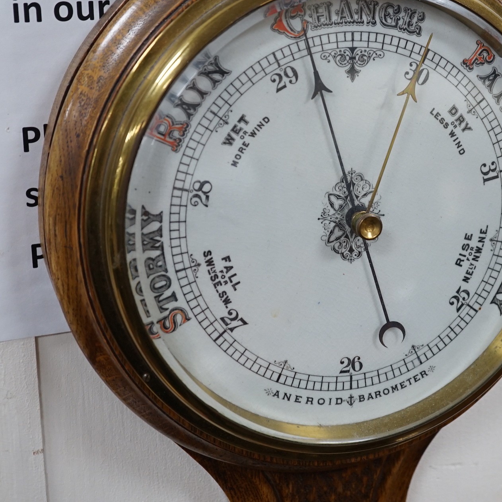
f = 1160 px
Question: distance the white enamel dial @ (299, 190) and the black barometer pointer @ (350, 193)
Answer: about 2.4 cm

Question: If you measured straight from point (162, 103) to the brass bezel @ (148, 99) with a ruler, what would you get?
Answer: about 0.6 cm

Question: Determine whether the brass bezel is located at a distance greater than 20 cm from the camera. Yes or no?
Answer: yes

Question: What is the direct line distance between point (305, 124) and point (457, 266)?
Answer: about 10.0 cm

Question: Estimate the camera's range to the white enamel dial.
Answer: about 49.5 cm

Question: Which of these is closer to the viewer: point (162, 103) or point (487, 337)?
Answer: point (162, 103)

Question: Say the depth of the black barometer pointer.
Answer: about 50.4 cm

